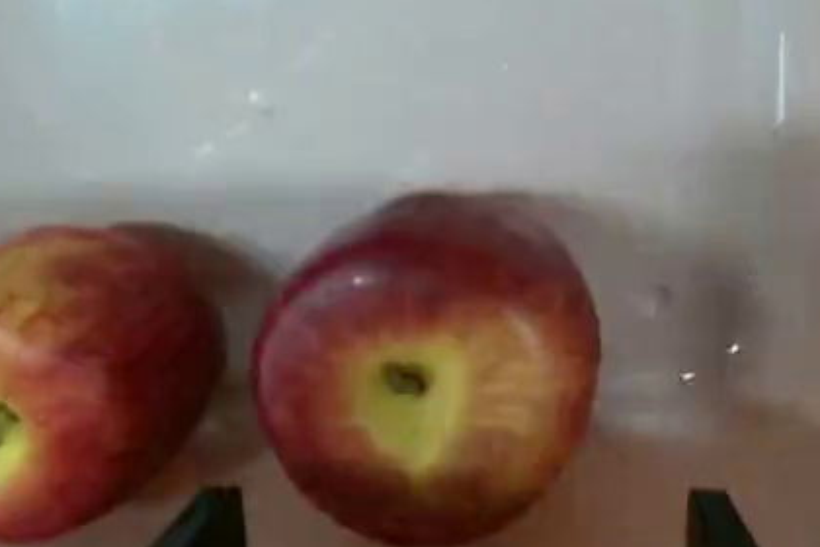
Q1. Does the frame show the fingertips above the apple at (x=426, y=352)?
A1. no

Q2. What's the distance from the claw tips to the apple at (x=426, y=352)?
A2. 37 millimeters

